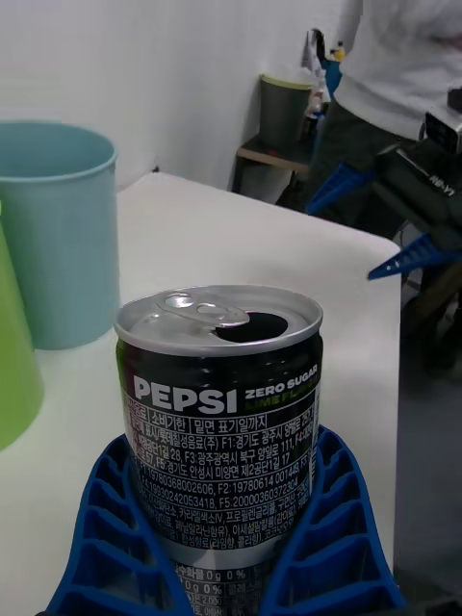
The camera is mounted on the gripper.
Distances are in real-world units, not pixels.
Distance between the spot at pixel column 178, row 33 and the spot at pixel column 27, row 398 please
around 837 millimeters
Compare the spot at pixel column 68, row 143 with the spot at pixel column 27, row 398: which one is closer to the camera?
the spot at pixel column 27, row 398
Estimate the distance between the camera and the spot at pixel column 333, row 242.
around 756 millimeters
